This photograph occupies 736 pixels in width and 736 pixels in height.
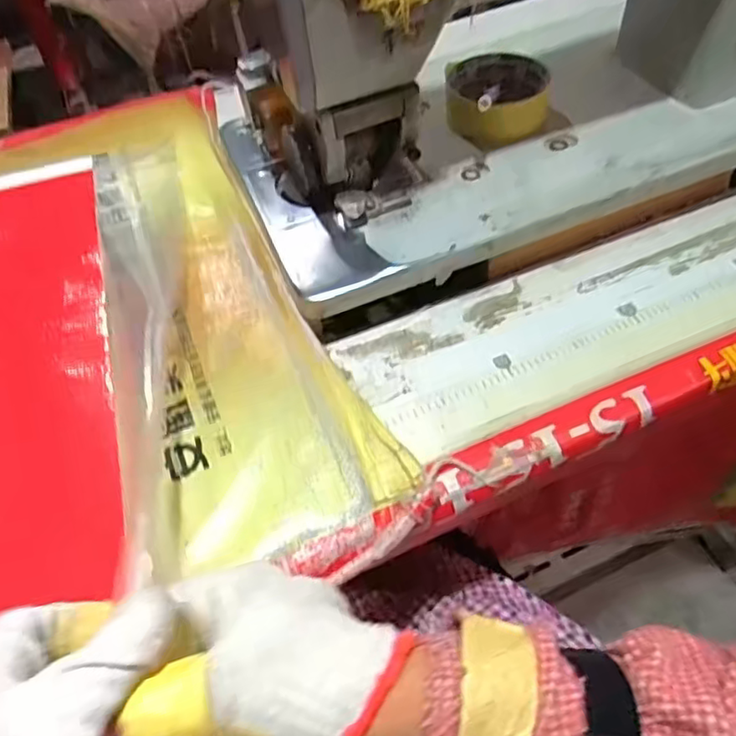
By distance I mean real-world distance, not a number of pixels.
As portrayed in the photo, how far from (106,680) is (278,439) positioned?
17.3 centimetres

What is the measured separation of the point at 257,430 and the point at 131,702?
6.80 inches

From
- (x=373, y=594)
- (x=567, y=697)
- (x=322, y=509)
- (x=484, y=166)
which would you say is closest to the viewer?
(x=567, y=697)

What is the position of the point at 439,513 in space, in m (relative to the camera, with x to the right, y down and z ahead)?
(0.041, 0.084, 0.365)

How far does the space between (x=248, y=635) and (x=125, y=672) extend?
4.5 cm

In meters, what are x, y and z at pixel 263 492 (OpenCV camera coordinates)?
(-0.059, 0.070, 0.356)

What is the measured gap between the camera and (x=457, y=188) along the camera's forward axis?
460 mm

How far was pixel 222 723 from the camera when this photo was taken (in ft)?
0.744

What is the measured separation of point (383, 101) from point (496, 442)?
9.10 inches

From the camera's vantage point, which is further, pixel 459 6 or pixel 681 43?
pixel 681 43

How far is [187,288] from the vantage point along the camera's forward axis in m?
0.445

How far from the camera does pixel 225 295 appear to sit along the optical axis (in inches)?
17.31

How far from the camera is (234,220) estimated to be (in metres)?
0.482

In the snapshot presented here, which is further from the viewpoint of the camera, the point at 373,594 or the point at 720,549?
the point at 720,549

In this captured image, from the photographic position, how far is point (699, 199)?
0.495 meters

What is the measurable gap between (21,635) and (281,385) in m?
0.196

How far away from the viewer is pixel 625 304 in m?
0.446

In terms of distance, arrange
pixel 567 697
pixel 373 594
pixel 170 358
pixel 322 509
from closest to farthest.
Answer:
pixel 567 697 < pixel 322 509 < pixel 170 358 < pixel 373 594

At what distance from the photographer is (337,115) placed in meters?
0.402

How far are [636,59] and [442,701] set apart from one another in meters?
0.512

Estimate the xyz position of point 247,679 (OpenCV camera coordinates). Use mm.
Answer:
(-44, 114, 230)

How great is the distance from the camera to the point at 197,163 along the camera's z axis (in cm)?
53.5

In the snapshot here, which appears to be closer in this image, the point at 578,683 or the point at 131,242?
the point at 578,683
